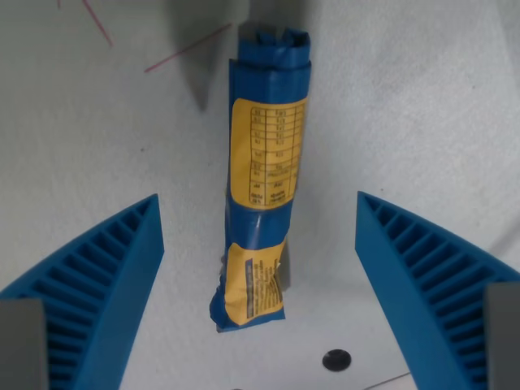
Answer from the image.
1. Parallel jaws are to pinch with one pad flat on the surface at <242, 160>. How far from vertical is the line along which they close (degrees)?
34
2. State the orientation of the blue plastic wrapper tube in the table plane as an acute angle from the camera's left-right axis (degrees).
87
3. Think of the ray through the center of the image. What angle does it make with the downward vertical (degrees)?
26
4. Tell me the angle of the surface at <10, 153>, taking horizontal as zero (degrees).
0
